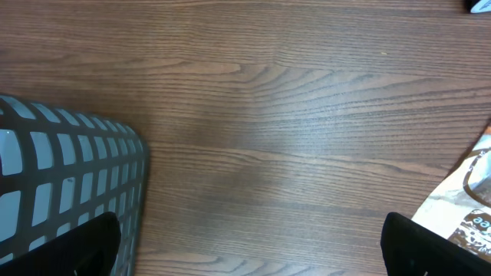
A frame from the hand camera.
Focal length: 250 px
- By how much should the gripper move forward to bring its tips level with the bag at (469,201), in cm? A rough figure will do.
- 20cm
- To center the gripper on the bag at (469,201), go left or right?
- right
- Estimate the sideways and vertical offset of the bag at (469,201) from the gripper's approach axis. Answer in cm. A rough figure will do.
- 31cm right, then 16cm down
